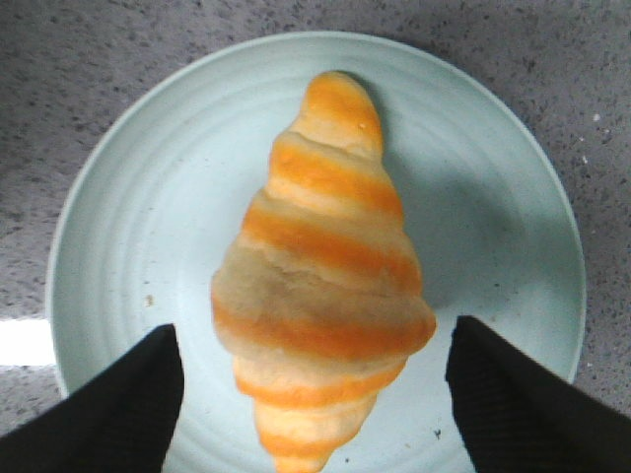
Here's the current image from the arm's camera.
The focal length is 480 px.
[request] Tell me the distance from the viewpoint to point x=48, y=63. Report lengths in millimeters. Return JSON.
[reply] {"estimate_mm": 207}
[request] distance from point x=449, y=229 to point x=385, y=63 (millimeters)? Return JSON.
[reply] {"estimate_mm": 75}
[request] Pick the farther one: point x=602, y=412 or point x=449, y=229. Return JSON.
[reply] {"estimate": "point x=449, y=229"}
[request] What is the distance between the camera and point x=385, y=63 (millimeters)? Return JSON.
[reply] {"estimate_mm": 189}
